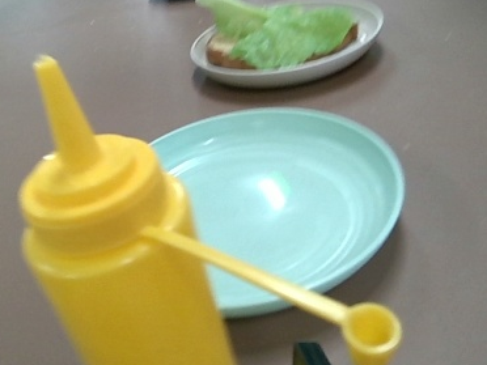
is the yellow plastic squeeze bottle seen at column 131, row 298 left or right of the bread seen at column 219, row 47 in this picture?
left
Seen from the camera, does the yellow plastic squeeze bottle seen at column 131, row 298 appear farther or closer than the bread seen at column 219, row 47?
closer
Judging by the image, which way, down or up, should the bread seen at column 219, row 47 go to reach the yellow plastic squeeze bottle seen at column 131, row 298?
down
